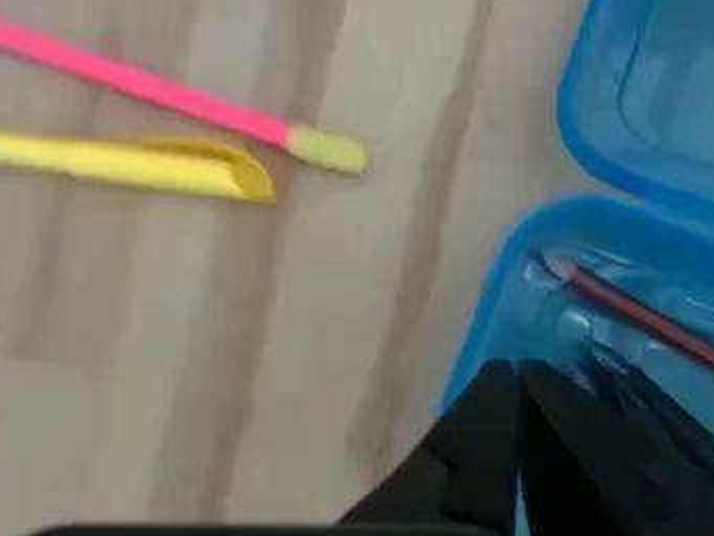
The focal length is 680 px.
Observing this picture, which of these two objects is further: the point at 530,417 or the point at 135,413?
the point at 135,413

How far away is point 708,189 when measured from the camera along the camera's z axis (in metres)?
0.197

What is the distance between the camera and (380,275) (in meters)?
0.215

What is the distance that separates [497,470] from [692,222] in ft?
0.501

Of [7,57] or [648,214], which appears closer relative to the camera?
[648,214]

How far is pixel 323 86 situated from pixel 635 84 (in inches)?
3.93

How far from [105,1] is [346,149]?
3.57 inches

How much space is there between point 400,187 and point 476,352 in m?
0.057

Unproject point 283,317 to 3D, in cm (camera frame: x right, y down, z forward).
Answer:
(-2.2, 1.5, 21.8)

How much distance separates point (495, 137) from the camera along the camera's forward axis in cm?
21.3

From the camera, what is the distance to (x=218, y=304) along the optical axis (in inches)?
8.68

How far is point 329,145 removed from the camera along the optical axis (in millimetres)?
214

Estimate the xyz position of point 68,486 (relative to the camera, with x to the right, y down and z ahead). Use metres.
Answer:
(-0.088, 0.068, 0.224)

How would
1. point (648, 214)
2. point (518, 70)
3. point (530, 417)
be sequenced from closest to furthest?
point (530, 417) → point (648, 214) → point (518, 70)

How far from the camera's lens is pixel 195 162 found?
0.218 metres

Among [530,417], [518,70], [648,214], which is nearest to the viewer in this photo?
[530,417]

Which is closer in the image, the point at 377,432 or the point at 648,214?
the point at 648,214

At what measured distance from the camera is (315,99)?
0.719ft

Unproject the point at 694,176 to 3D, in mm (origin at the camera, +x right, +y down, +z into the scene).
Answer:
(104, -28, 198)

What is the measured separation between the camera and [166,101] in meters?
0.221

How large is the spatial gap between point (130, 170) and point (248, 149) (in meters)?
0.036

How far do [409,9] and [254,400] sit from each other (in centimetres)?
13.3

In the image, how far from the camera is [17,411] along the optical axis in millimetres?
226
